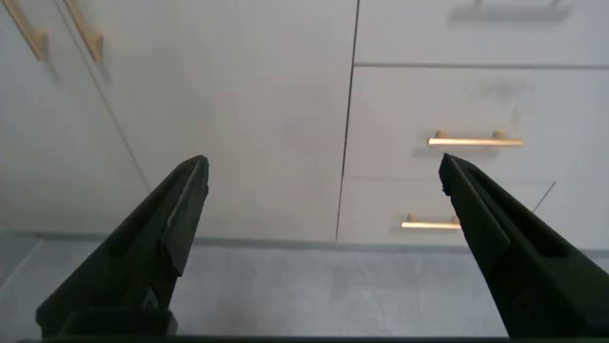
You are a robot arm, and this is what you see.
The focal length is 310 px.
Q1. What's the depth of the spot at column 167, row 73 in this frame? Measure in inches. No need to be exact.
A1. 20 inches.

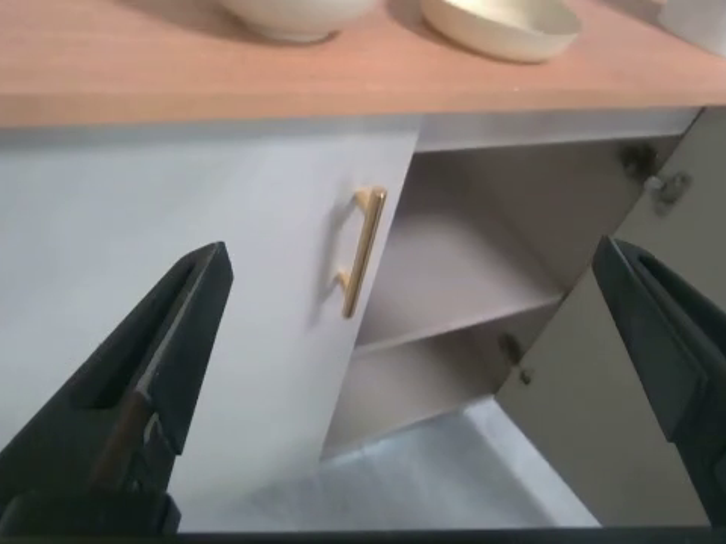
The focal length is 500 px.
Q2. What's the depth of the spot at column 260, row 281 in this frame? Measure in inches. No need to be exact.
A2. 15 inches.

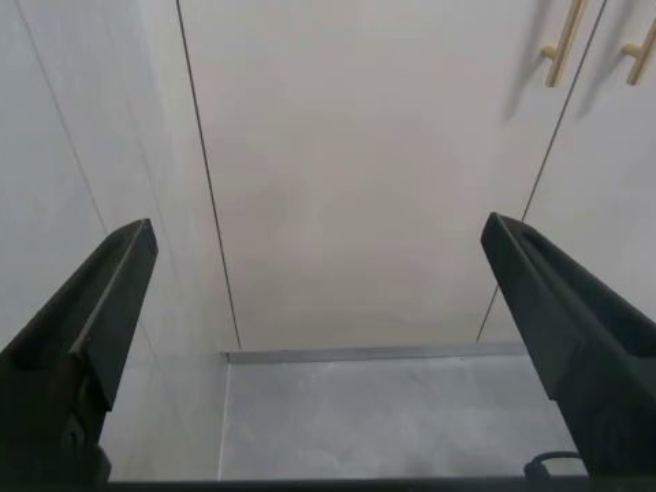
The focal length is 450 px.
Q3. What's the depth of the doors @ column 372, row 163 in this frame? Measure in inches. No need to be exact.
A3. 20 inches.

